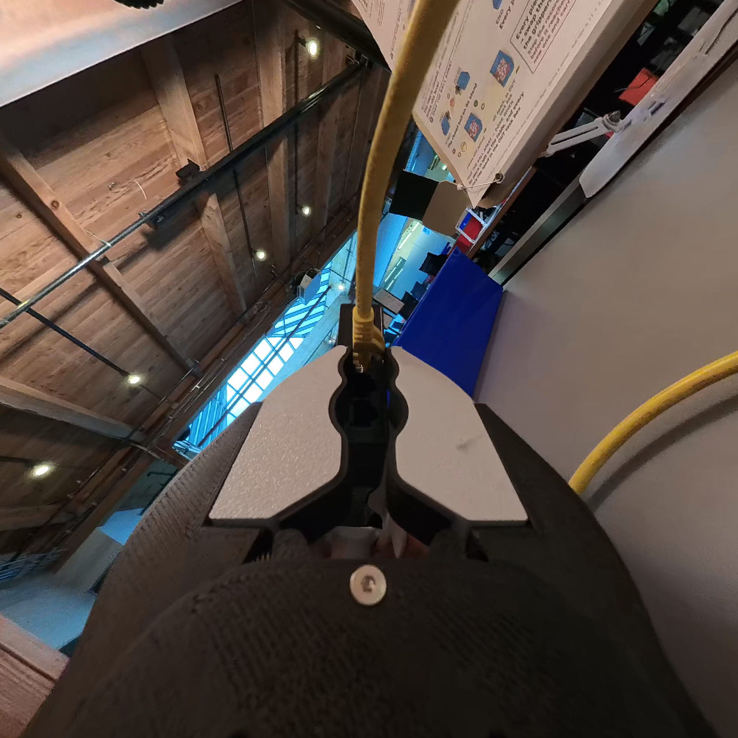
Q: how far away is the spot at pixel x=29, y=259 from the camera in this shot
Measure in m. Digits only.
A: 2.36
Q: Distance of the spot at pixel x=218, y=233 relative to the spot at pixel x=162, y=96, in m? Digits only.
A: 1.36
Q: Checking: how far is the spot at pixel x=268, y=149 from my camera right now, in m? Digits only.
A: 3.92
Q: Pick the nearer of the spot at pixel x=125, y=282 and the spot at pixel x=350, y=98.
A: spot at pixel x=125, y=282
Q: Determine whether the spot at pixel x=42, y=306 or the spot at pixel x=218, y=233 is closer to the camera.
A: spot at pixel x=42, y=306
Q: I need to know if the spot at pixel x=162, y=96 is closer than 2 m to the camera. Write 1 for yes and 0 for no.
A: 0
